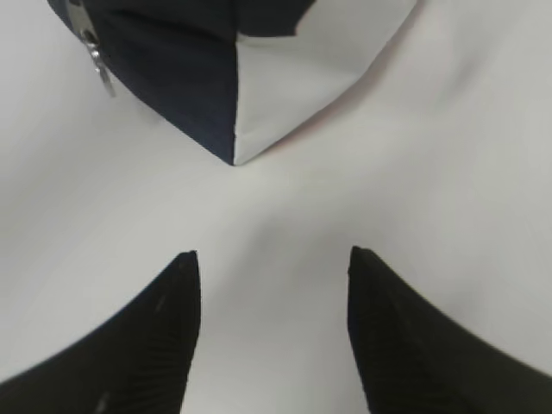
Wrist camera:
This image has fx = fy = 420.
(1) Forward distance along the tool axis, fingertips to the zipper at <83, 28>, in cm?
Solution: 7.4cm.
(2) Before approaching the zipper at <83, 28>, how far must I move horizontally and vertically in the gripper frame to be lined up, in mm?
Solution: Left by 70mm, up by 63mm.
